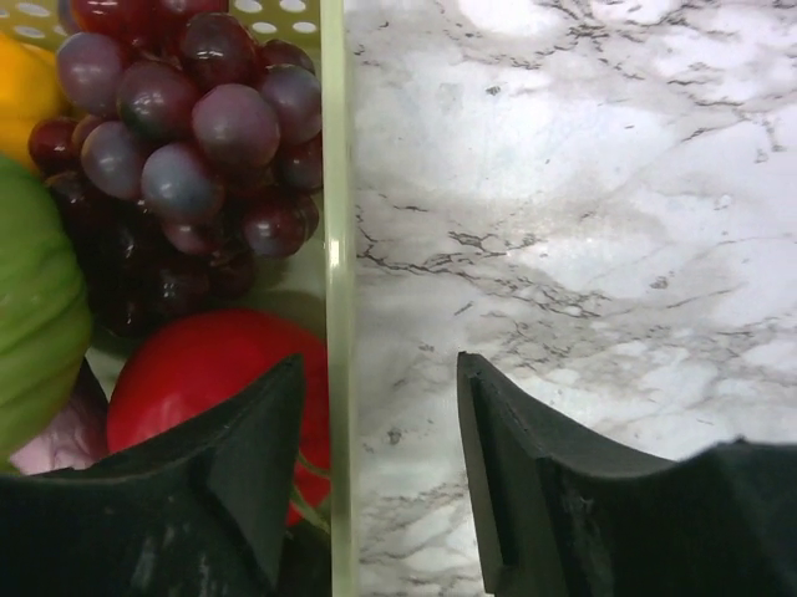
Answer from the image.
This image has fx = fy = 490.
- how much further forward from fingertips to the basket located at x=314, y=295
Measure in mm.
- 56 mm.
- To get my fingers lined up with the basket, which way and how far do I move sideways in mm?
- Left 32 mm.
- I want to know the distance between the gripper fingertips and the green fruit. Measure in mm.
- 87 mm.
